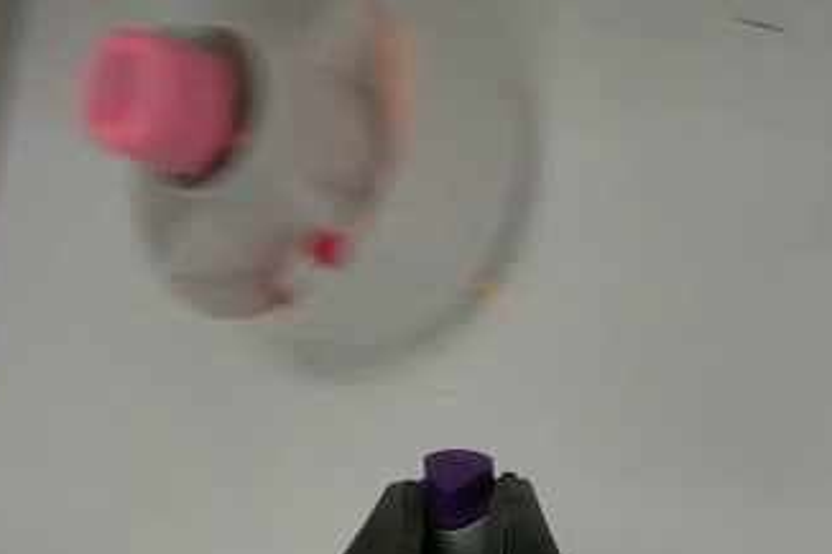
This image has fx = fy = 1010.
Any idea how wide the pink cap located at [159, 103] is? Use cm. around 5 cm
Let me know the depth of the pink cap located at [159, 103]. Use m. around 0.33 m
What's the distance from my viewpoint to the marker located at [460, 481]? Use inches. around 5 in
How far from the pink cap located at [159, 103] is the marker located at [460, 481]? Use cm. around 25 cm
